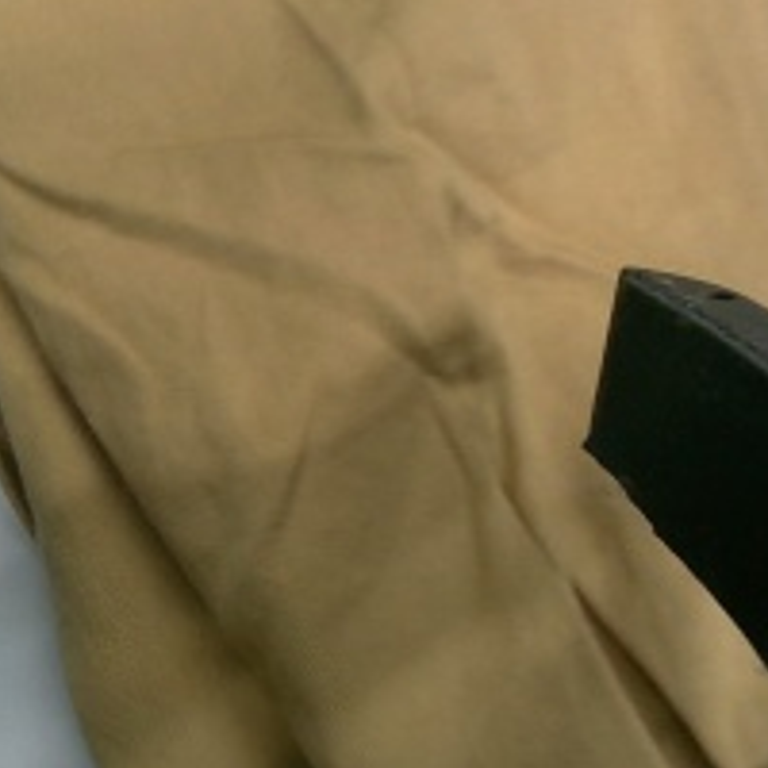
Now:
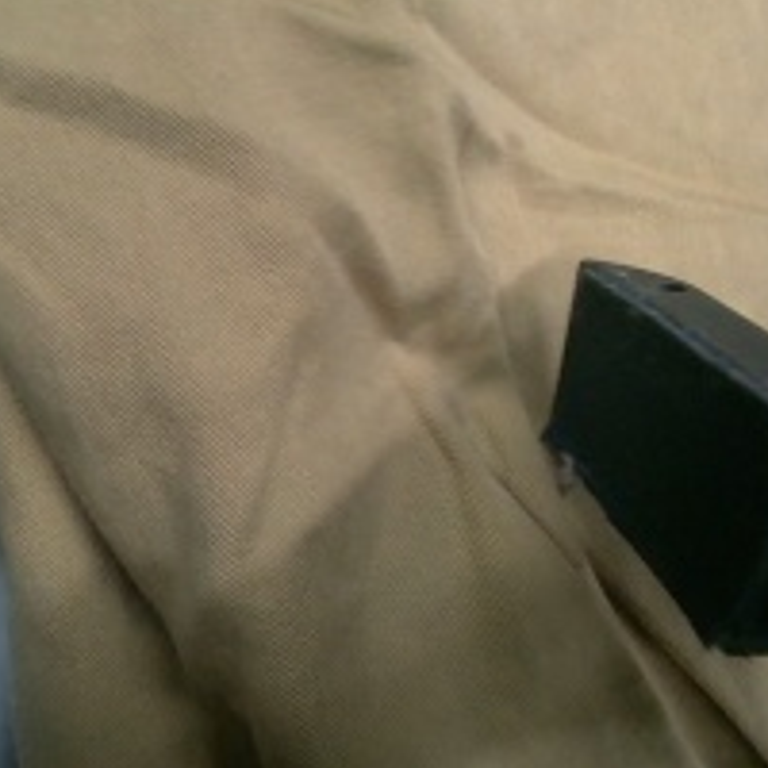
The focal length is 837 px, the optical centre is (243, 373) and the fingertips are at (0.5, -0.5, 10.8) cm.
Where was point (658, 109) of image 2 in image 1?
[599, 204]
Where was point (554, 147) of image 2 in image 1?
[524, 226]
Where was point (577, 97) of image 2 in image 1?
[541, 190]
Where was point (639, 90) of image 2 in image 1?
[586, 188]
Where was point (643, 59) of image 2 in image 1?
[589, 164]
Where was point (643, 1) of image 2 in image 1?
[590, 120]
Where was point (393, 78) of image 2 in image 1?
[389, 178]
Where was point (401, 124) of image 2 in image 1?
[395, 215]
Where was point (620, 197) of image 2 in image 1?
[573, 268]
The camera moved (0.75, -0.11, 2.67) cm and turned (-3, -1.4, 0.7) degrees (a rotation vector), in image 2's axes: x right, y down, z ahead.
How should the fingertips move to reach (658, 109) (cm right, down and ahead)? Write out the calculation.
In image 1: (599, 204)
Lens distortion: small
Corrected for the turn = (599, 204) rotated by (3, 1.4, -0.7) degrees = (626, 151)
Shift in y = 151 - 109 = 42 px
Pixels from centre = 151 - 373 = -222 px
Depth = (focal length * move down - pixels from centre * move ahead) / shift = (837 * (-0.11) - (-222) * 2.67) / 42 = (-92.07 - (-592.74)) / 42 = 500.67 / 42 = 11.9 cm
Right of the camera = (x - centre x) * depth / focal length = (658 - 243) * 11.9 / 837 = 5.9 cm
Down from the camera = (y - centre y) * depth / focal length = (109 - 373) * 11.9 / 837 = -3.8 cm
From the fingertips = (right, down, depth) - fingertips = (5.9, -3.8, 11.9) - (0.5, -0.5, 10.8) = (5.4, -3.3, 1.1) cm
Is that point where the fingertips would close? no
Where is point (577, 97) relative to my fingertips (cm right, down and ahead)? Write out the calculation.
In image 1: (541, 190)
Lens distortion: small
Corrected for the turn = (541, 190) rotated by (3, 1.4, -0.7) degrees = (566, 138)
Shift in y = 138 - 97 = 41 px
Pixels from centre = 138 - 373 = -235 px
Depth = (focal length * move down - pixels from centre * move ahead) / shift = (837 * (-0.11) - (-235) * 2.67) / 41 = (-92.07 - (-627.45)) / 41 = 535.38 / 41 = 13.1 cm
Right of the camera = (x - centre x) * depth / focal length = (577 - 243) * 13.1 / 837 = 5.2 cm
Down from the camera = (y - centre y) * depth / focal length = (97 - 373) * 13.1 / 837 = -4.3 cm
From the fingertips = (right, down, depth) - fingertips = (5.2, -4.3, 13.1) - (0.5, -0.5, 10.8) = (4.7, -3.8, 2.3) cm
Is that point where the fingertips would close? no
